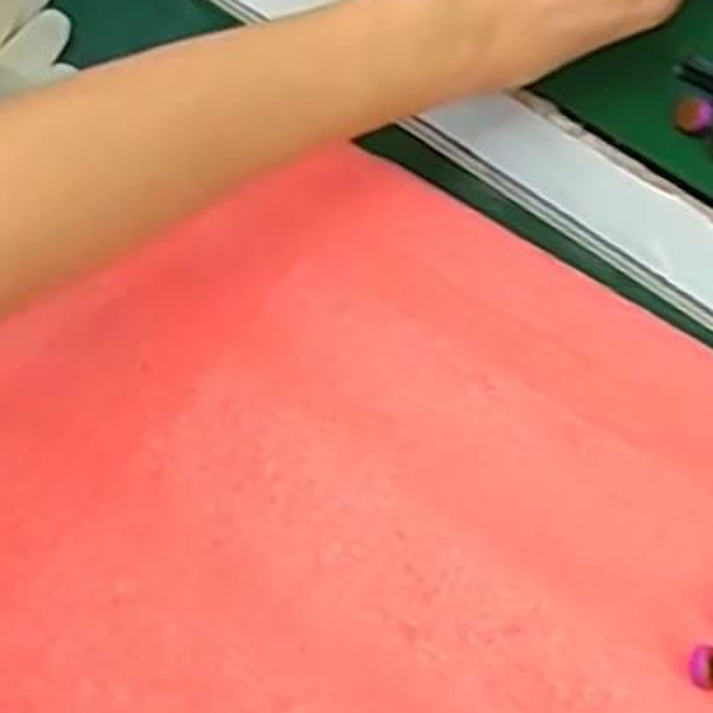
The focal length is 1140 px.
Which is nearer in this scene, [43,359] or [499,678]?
[499,678]

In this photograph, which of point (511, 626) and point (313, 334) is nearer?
point (511, 626)

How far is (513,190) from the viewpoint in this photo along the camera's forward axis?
40.8 cm

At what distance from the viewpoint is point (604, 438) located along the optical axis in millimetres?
369

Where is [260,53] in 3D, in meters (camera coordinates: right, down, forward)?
(-0.028, -0.090, 0.332)

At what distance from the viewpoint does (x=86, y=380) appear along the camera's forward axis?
38.0cm

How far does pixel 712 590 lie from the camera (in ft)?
1.151

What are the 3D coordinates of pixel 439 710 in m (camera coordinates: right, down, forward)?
(0.023, 0.098, 0.341)

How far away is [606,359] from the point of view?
380 mm

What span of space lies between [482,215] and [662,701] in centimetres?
16.1

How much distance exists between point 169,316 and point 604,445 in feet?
0.479

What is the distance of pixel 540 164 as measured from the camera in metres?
0.414

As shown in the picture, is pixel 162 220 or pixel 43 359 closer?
pixel 162 220

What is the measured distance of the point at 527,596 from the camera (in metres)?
0.352

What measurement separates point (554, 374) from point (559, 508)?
0.043 m

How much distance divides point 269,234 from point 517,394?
0.100 meters

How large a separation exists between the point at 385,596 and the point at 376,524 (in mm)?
21

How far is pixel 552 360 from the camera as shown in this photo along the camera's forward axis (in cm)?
38.1

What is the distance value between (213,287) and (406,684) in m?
0.140

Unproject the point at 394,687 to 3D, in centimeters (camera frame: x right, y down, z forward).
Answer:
(1.0, 9.2, 34.3)

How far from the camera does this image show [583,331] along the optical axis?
1.261 feet
